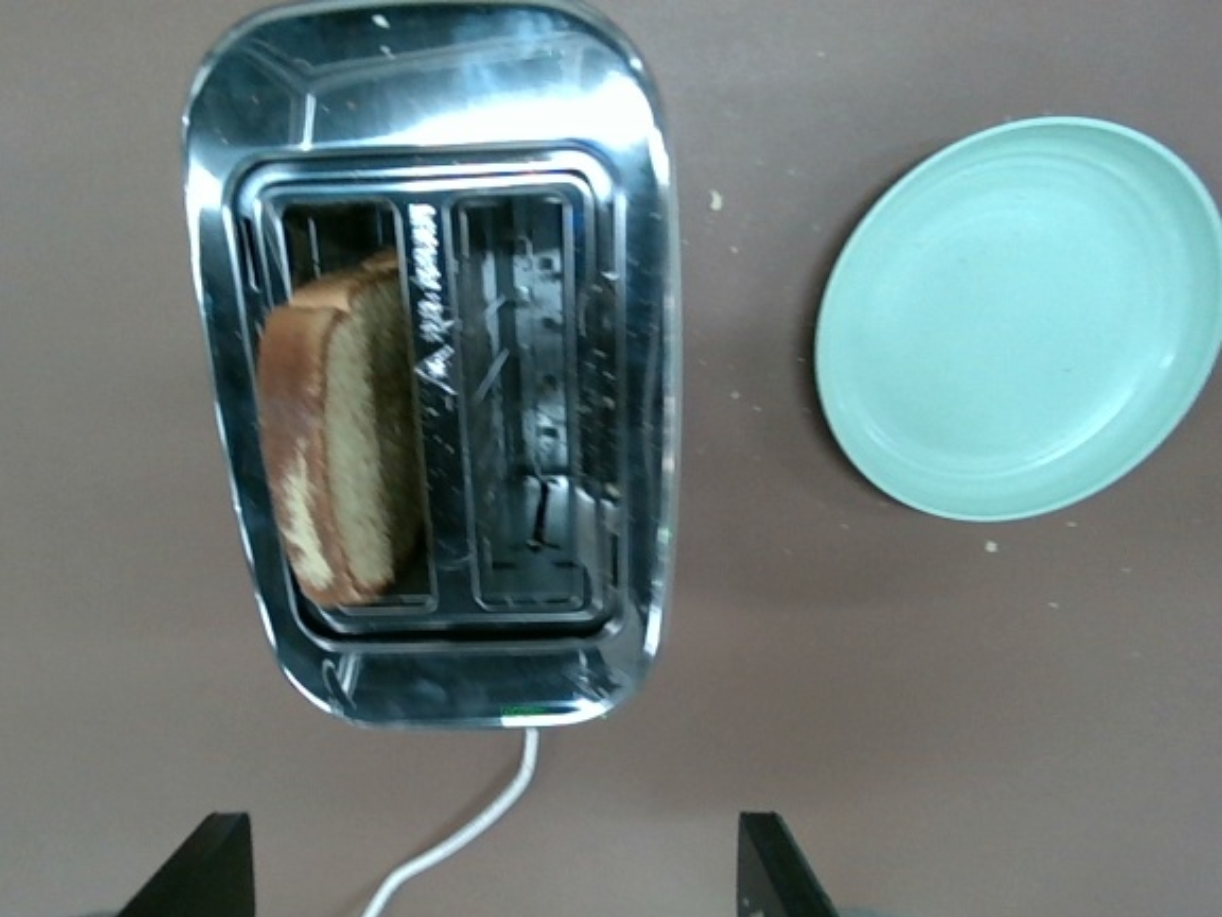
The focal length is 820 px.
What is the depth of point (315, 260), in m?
0.268
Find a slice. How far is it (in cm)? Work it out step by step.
Pixel: (338, 387)
Opposite edges: (324, 276), (355, 604)
Span in the image = sqrt((355 - 324)**2 + (604 - 276)**2) = 329 px
Real span ~ 10.6 cm
Distance from the camera = focal length * real span / span in the image = 820 * 10.6 / 329 = 26.4 cm
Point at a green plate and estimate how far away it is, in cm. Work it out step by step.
Pixel: (1021, 323)
Opposite edges: (1019, 122), (1019, 516)
Span in the image = 516 - 122 = 394 px
Real span ~ 19.9 cm
Distance from the camera = focal length * real span / span in the image = 820 * 19.9 / 394 = 41.4 cm
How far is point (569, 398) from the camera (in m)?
0.270
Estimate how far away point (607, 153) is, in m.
0.241
